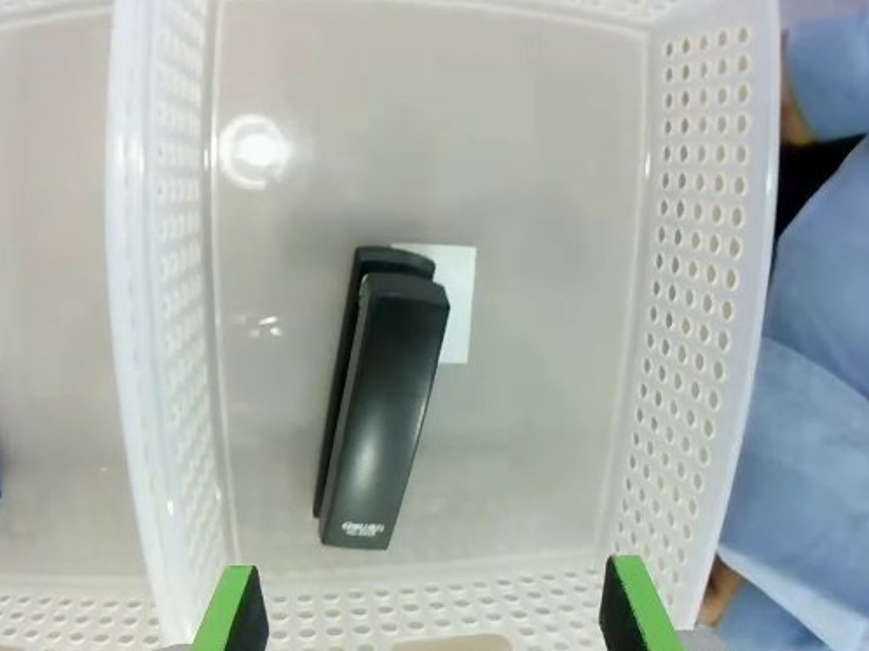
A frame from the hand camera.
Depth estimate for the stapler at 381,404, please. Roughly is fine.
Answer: 22 cm
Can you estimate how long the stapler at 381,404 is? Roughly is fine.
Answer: 12 cm
